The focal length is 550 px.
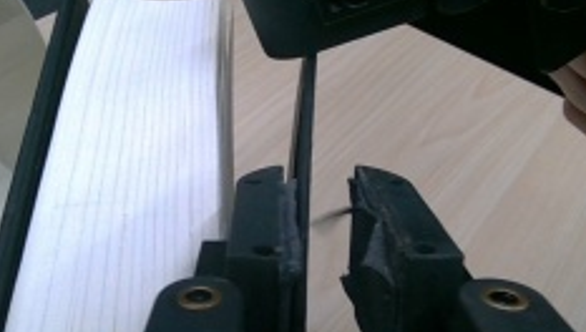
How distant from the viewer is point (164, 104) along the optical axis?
0.12 meters

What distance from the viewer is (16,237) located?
92 millimetres

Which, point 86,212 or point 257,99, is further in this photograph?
point 257,99

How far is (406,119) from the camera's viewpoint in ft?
1.48

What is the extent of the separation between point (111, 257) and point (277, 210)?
0.03 metres

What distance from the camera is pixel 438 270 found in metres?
0.08

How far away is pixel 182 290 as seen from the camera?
0.228 feet

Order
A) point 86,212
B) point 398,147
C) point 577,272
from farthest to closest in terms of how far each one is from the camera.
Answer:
point 398,147 > point 577,272 > point 86,212

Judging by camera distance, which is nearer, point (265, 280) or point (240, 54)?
point (265, 280)

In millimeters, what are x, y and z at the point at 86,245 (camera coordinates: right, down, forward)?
(-36, 14, 92)

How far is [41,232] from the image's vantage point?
0.299 ft

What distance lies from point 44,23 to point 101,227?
17.91 inches

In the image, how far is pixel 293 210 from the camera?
9.2 centimetres

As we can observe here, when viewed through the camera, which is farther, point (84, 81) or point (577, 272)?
point (577, 272)

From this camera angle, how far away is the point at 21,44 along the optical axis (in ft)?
0.81

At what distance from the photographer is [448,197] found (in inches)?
15.59

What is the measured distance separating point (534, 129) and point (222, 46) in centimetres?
37.1

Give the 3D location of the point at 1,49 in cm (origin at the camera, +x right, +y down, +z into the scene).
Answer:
(-14.3, -5.7, 26.2)

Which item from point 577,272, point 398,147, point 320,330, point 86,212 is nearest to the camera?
point 86,212

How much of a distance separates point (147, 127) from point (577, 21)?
11.1 cm

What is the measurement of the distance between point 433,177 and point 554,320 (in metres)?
0.35

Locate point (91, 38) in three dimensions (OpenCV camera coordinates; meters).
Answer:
(-0.048, -0.030, 0.130)

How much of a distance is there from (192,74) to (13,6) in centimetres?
14.0
